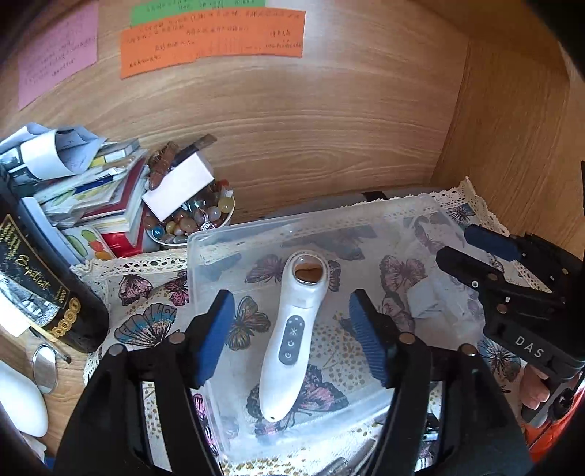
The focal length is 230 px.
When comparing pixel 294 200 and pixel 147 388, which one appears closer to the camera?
pixel 147 388

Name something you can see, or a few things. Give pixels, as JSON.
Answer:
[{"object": "dark wine bottle", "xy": [33, 282]}, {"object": "clear plastic bin", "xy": [205, 242]}]

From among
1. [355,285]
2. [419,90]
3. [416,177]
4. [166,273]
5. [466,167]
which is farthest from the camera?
[416,177]

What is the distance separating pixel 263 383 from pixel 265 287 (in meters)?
0.098

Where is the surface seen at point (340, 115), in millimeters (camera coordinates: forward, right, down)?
(269, 66, -164)

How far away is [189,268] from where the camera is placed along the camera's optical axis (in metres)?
0.143

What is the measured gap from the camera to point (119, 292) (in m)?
0.179

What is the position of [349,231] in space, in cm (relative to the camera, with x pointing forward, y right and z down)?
(27.9, 7.2, -0.6)

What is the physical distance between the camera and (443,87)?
10.17 inches

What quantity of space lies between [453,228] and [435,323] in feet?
0.603

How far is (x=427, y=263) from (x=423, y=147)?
9.19 inches

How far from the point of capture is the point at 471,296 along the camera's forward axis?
0.213m

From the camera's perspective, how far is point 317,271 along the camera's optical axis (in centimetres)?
19.1

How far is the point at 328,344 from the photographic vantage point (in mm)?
179

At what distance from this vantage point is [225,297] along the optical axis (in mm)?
105

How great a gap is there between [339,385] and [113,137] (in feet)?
1.140

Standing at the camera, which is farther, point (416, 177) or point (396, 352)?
point (416, 177)

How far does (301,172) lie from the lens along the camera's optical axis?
0.315m
